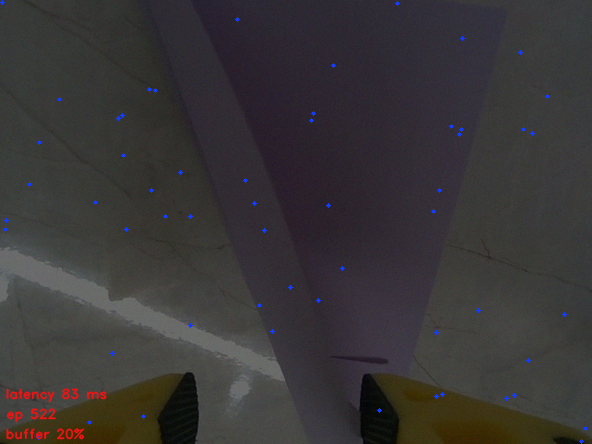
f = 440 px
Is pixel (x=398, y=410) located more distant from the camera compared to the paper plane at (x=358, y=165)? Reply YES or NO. NO.
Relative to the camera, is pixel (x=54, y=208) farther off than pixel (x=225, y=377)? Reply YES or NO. NO.
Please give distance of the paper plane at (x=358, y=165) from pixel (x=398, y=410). Roughly 71 millimeters.
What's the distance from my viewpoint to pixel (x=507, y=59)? Roughly 128 millimeters.
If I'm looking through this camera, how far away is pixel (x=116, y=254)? Roughly 115 millimeters.
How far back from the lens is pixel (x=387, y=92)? Roughly 121 millimeters.
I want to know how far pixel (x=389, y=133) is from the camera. Roughly 124 millimeters.
